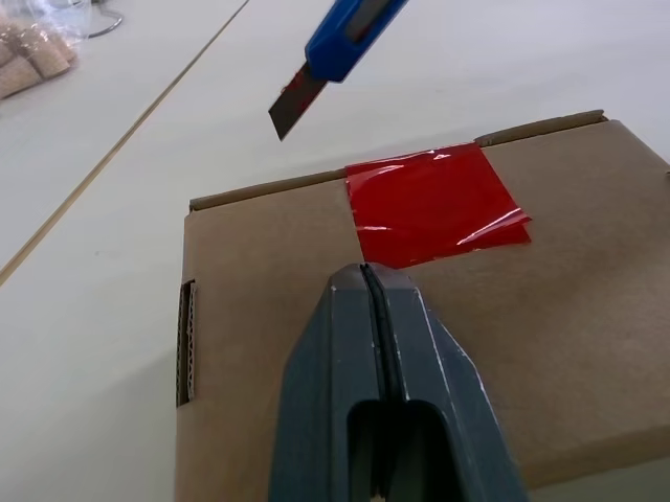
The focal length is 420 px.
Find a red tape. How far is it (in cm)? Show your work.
Pixel: (436, 204)
Edges: (354, 221), (507, 190)
Apparent size = √((507 − 354)² + (221 − 190)²) = 156 px
Real size ≈ 4.5 cm
Distance = focal length × real size ÷ apparent size = 420 × 4.5 ÷ 156 = 12.1 cm
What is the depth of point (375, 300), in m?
0.077
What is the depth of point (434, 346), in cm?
6.5
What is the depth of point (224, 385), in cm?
9.1
